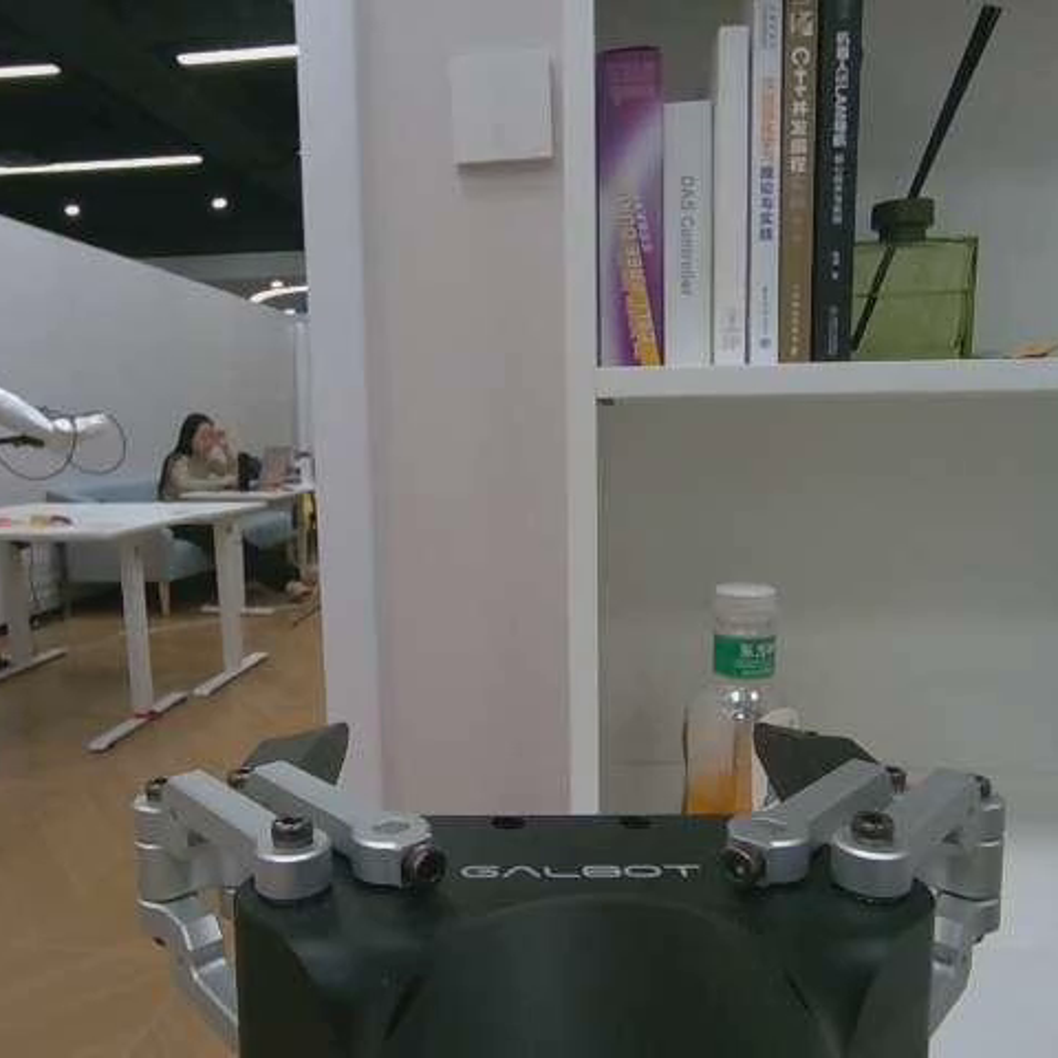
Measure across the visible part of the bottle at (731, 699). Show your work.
Real size ≈ 4.6 cm
Endpoints: (702, 693), (773, 709)
Size in the image = √((773 - 702)² + (709 - 693)²) = 73 px
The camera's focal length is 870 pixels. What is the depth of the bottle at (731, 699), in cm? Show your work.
Depth = focal length × real size / size in the image = 870 × 4.6 / 73 = 54.8 cm
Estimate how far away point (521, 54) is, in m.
0.732
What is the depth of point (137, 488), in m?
4.989
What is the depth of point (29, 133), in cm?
641.9
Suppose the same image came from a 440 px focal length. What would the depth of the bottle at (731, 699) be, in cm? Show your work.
Depth = focal length × real size / size in the image = 440 × 4.6 / 73 = 27.7 cm
